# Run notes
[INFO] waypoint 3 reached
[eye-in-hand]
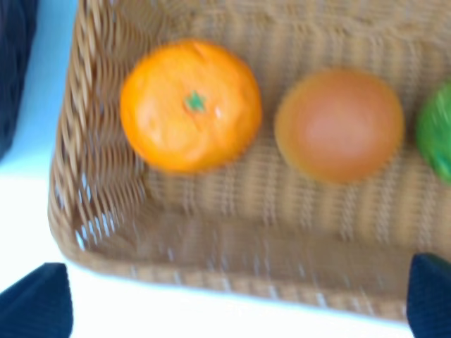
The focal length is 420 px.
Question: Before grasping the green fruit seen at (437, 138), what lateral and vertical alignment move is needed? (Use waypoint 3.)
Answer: Right 10.5 centimetres and up 0.6 centimetres

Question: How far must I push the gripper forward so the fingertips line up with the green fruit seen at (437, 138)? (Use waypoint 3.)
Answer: 11.0 centimetres

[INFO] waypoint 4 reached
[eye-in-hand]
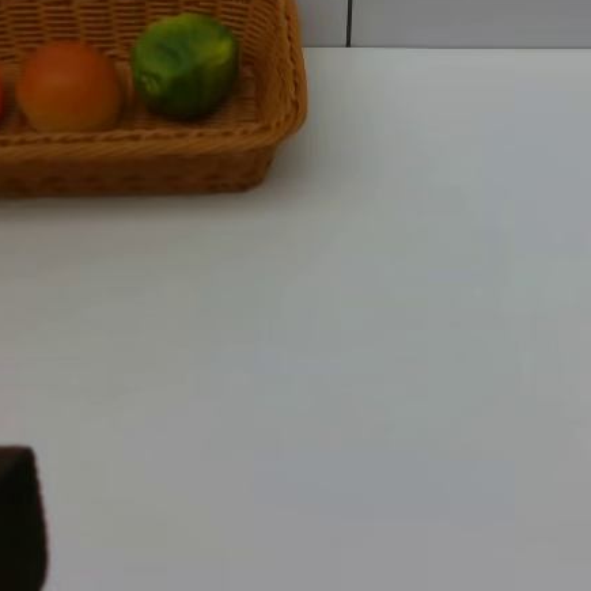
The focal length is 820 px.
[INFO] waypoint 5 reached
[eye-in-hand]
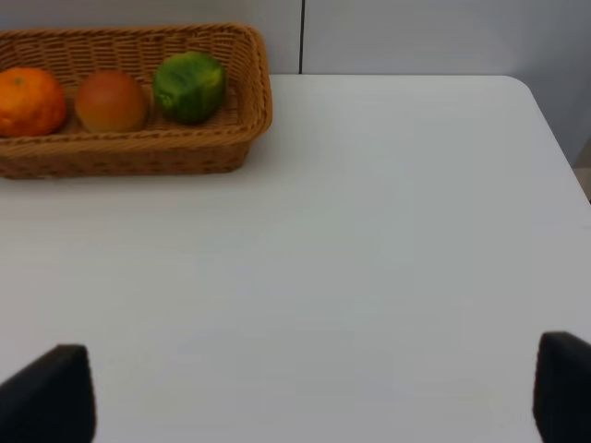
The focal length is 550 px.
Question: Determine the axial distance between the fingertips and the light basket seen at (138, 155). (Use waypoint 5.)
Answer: 38.2 centimetres

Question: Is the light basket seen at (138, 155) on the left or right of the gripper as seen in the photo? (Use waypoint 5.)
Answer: Left

